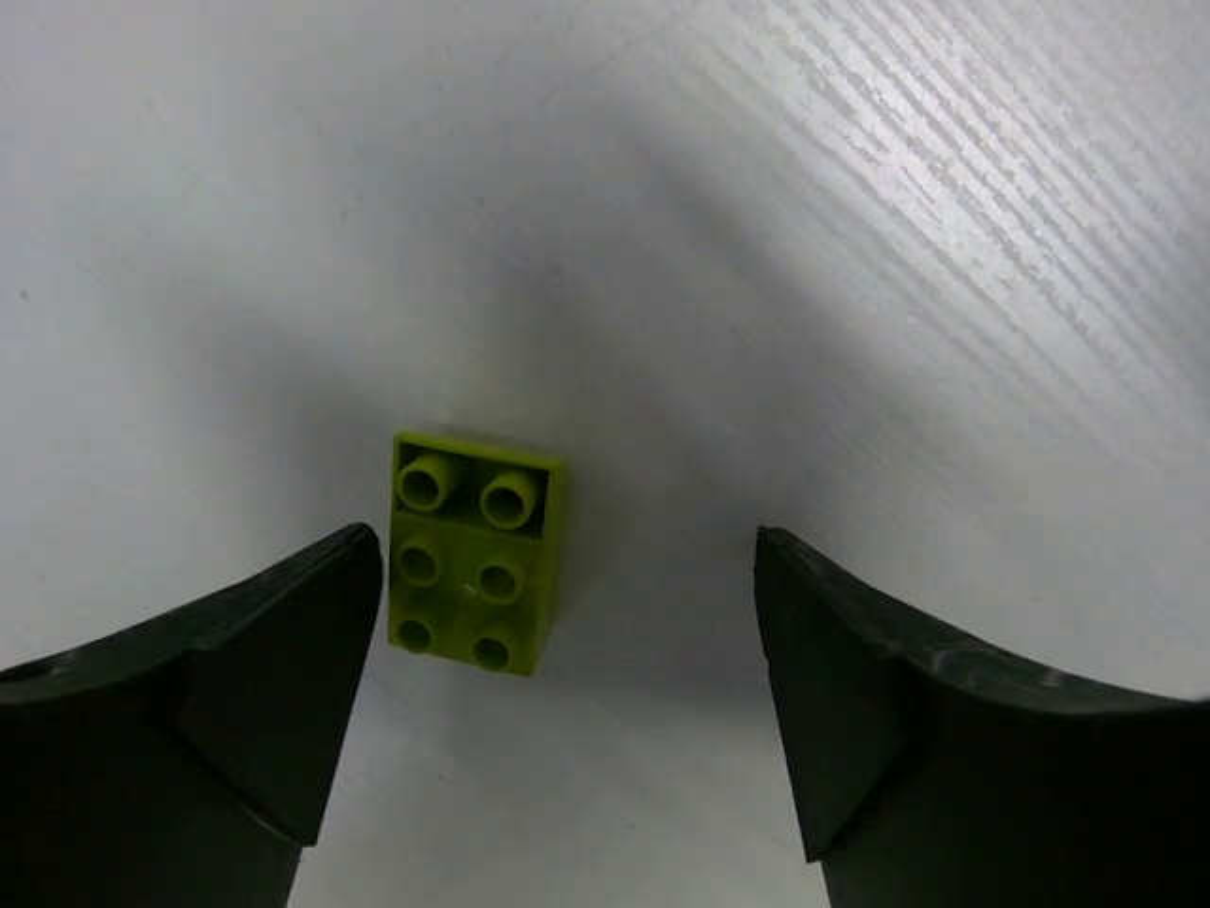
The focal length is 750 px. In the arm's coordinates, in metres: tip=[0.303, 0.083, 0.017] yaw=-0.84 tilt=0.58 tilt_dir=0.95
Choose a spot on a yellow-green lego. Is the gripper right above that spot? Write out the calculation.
Yellow-green lego: pixel (477, 553)
Spot straight below the gripper: (564, 544)
Offset right in the picture ≈ -0.014 m
Offset up in the picture ≈ 0.002 m
Picture right, in the arm's axes = (cos(yaw), sin(yaw)) = (cos(-0.84), sin(-0.84)) = (0.667, -0.745)
Picture up, in the arm's axes = (-sin(yaw), cos(yaw)) = (0.745, 0.667)
Move = offset right × picture right + offset up × picture up = -0.014 × (0.667, -0.745) + 0.002 × (0.745, 0.667) = (-0.008, 0.012) m
Goal = tip + move = (0.303, 0.083) + (-0.008, 0.012) = (0.295, 0.095) m
Length of the move = √((-0.008)² + 0.012²) = 0.014 m
Lined up (within 0.02 m)? 0.014 < 0.02, so yes
